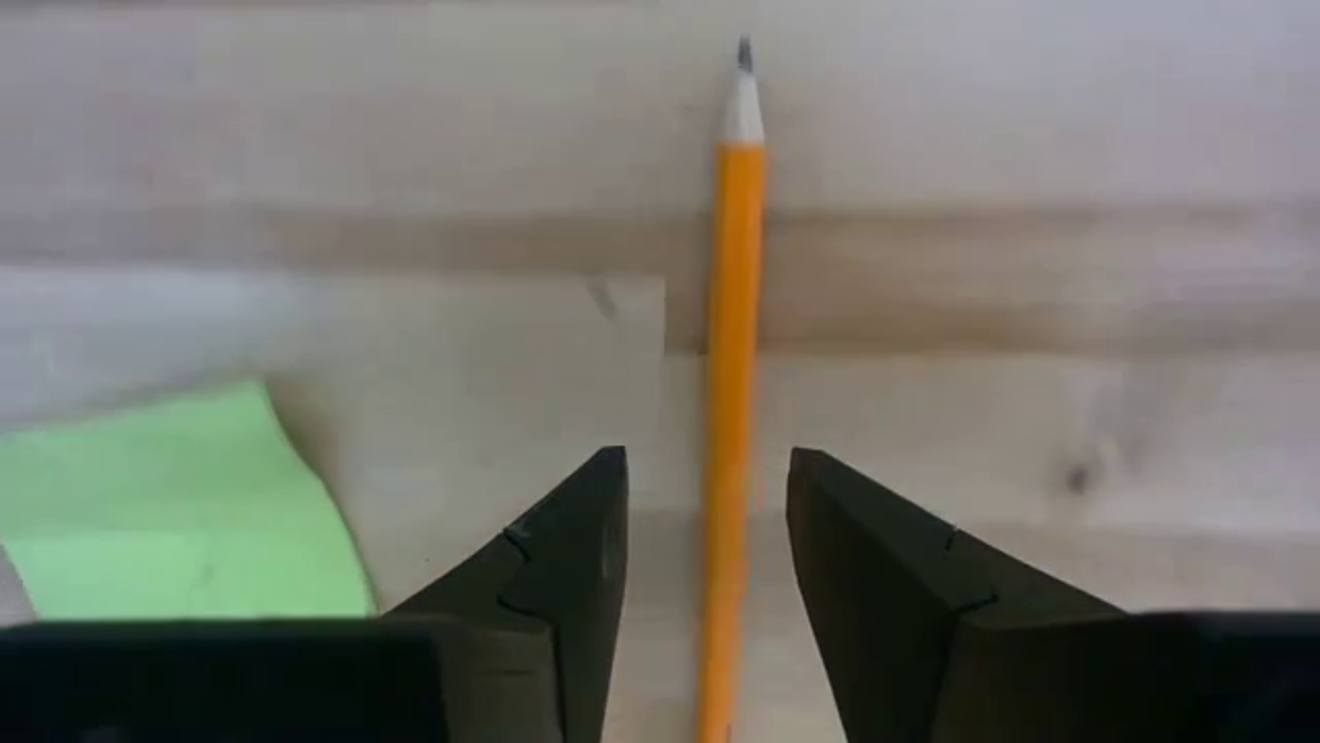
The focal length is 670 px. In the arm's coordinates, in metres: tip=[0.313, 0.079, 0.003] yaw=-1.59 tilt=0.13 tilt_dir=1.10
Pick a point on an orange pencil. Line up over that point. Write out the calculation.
Orange pencil: at (727, 372)
Spot straight below the gripper: (724, 439)
Offset right in the image ≈ 0.000 m
Offset up in the image ≈ 0.013 m
Image right, in the arm's axes = (cos(yaw), sin(yaw)) = (cos(-1.59), sin(-1.59)) = (-0.019, -1.000)
Image up, in the arm's axes = (-sin(yaw), cos(yaw)) = (1.000, -0.019)
Move = offset right * image right + offset up * image up = 0.000 * (-0.019, -1.000) + 0.013 * (1.000, -0.019) = (0.013, 0.000) m
Target = tip + move = (0.313, 0.079) + (0.013, 0.000) = (0.326, 0.079) m
Length of the move = sqrt(0.013^2 + 0.000^2) = 0.013 m
Lined up to begin with (within 0.02 m)? 0.013 < 0.02, so yes
